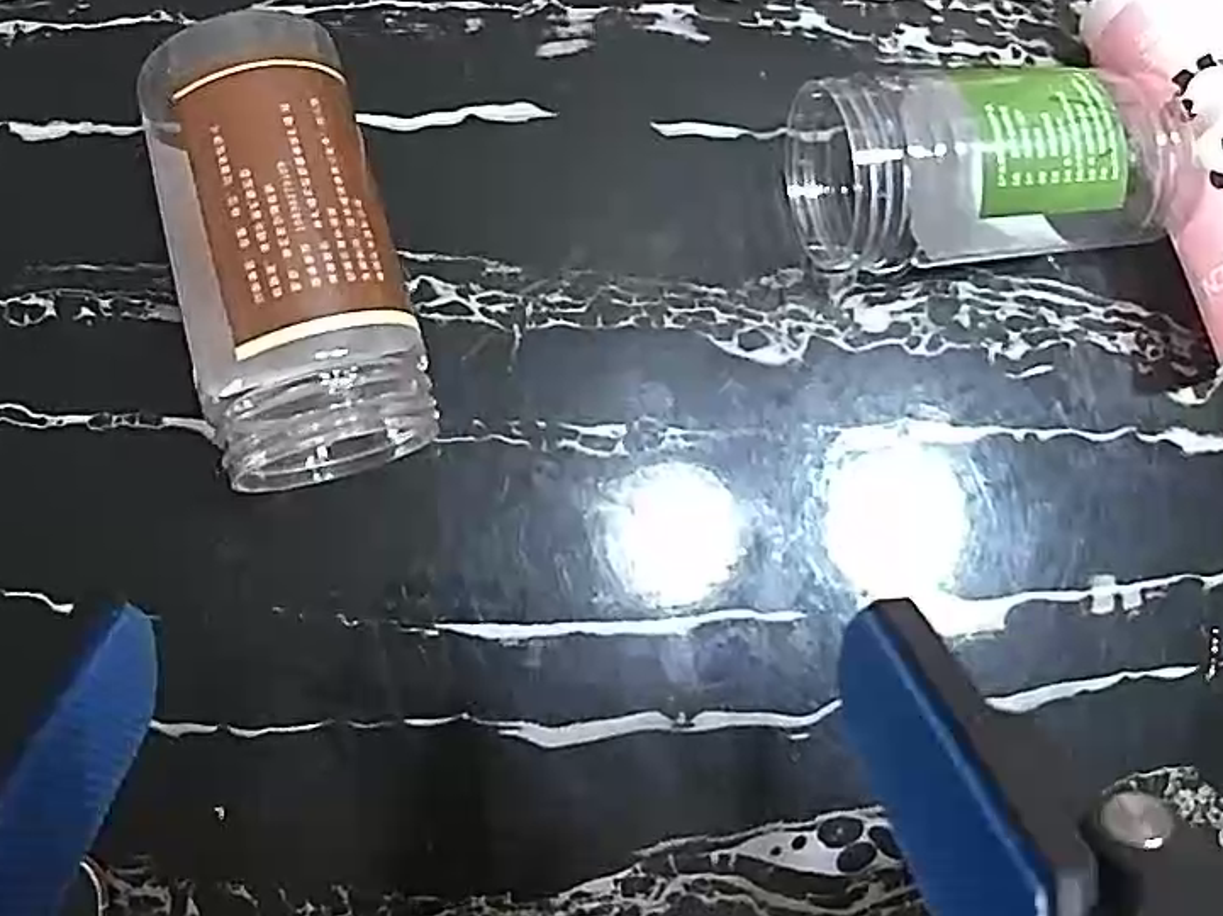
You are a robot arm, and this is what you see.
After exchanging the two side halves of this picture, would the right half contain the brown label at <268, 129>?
yes
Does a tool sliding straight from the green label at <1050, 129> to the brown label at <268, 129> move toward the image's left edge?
yes
